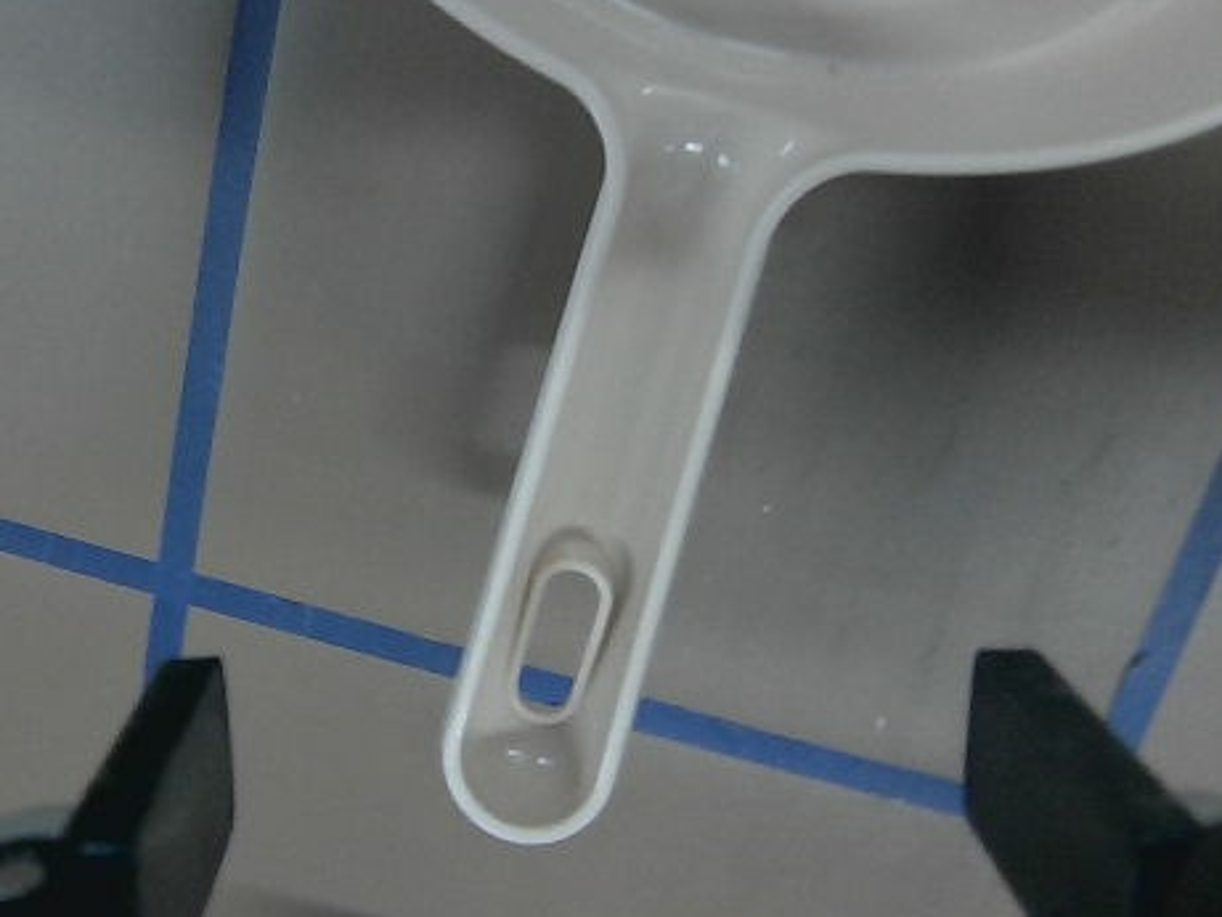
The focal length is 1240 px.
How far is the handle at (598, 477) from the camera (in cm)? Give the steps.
Physical span ≈ 13.1 cm
Edge pixels: (477, 823), (722, 123)
Span in the image = √((722 − 477)² + (823 − 123)²) = 742 px
Depth = focal length × physical span ÷ span in the image = 1240 × 13.1 ÷ 742 = 21.9 cm
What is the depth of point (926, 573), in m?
0.292
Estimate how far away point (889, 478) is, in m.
0.287
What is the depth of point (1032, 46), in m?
0.249
